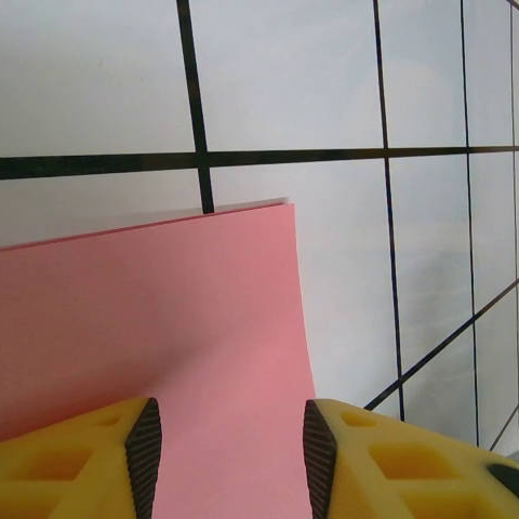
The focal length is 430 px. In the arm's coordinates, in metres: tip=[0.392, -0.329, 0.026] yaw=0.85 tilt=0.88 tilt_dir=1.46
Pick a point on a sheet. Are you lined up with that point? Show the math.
Sheet: at (119, 313)
Going straight down, the gripper lands at: (181, 399)
Error right in the image ≈ -0.018 m
Error up in the image ≈ 0.023 m
Image right, in the arm's axes = (cos(yaw), sin(yaw)) = (cos(0.85), sin(0.85)) = (0.660, 0.751)
Image up, in the arm's axes = (-sin(yaw), cos(yaw)) = (-0.751, 0.660)
Move = error right × image right + error up × image up = -0.018 × (0.660, 0.751) + 0.023 × (-0.751, 0.660) = (-0.029, 0.002) m
Target = tip + move = (0.392, -0.329) + (-0.029, 0.002) = (0.363, -0.327) m
Length of the move = √((-0.029)² + 0.002²) = 0.029 m
Lined up (within 0.02 m)? 0.029 ≥ 0.02, so no
